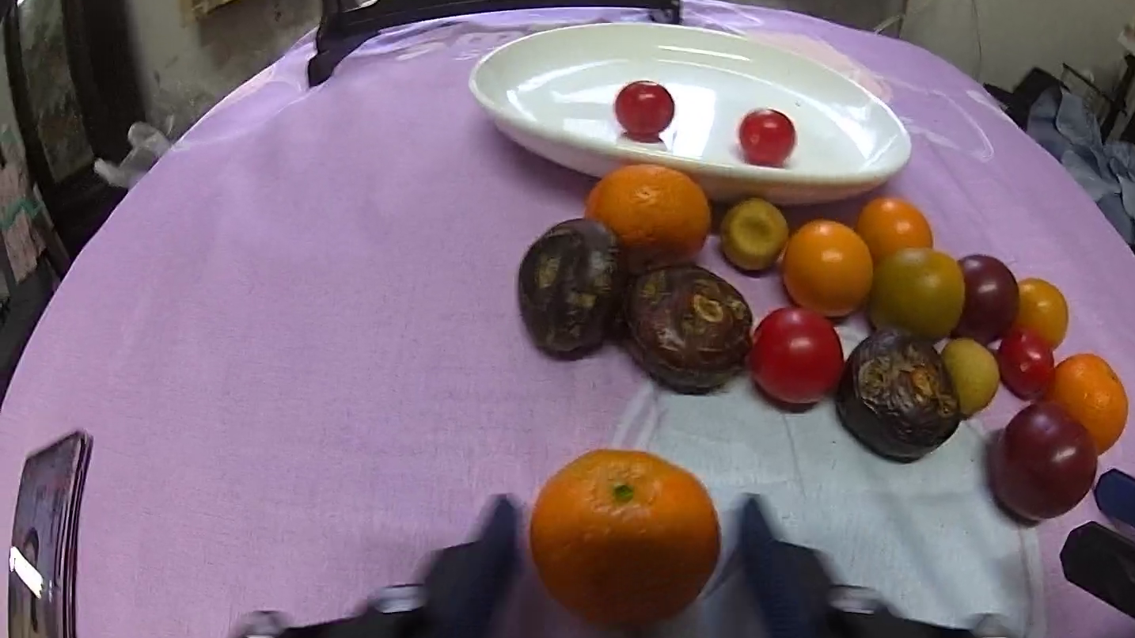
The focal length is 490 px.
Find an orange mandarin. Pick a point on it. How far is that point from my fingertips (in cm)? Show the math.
Where the fingertips would meet: at (624, 513), depth: about 13.1 cm
Orange mandarin: at (624, 538), depth: about 9.5 cm
Forward = object depth - fingertip depth = 9.5 - 13.1 = -3.6 cm
Right of the fingertips: about 0.0 cm
Down from the fingertips: about -0.4 cm
Distance = sqrt(forward^2 + right^2 + down^2) = sqrt((-3.6)^2 + 0.0^2 + (-0.4)^2) = 3.6 cm
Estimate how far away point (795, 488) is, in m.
0.135
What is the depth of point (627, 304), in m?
0.146
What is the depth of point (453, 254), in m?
0.181
